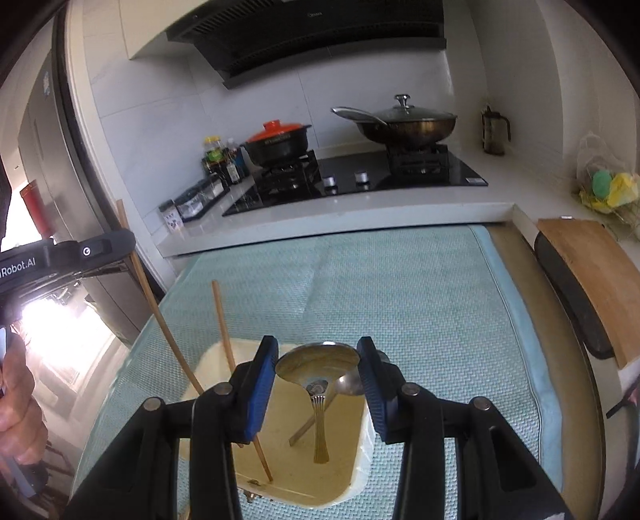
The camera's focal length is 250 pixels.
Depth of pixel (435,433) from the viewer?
2.1 inches
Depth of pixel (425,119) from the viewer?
19.2 inches
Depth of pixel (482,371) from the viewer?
9.7 inches
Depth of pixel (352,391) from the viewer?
6.6 inches
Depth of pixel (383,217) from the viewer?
19.9 inches
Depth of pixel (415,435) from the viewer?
2.2 inches
